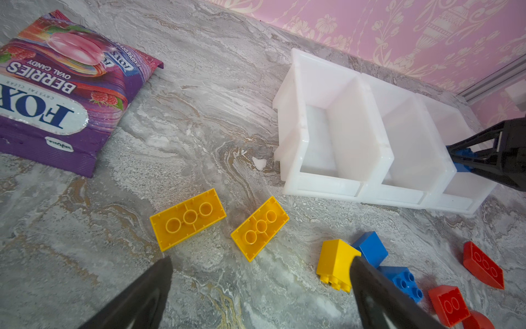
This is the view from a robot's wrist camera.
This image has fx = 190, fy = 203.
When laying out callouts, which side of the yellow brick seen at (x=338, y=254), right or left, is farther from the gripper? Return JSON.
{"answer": "right"}
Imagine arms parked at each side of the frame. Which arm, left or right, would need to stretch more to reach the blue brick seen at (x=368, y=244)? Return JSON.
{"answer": "left"}
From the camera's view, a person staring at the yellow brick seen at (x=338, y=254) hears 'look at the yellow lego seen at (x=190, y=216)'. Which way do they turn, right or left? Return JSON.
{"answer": "left"}
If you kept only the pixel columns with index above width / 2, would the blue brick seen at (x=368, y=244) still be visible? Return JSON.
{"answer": "yes"}
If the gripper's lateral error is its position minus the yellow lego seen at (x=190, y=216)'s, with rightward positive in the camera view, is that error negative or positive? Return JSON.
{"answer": "positive"}
